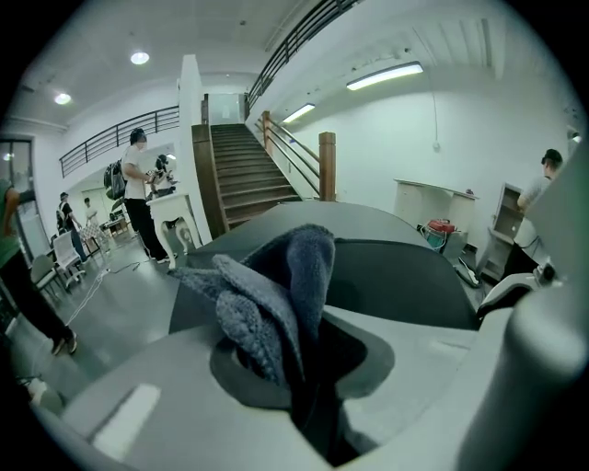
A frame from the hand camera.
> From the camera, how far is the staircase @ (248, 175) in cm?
223 centimeters
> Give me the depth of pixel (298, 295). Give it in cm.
7 centimeters
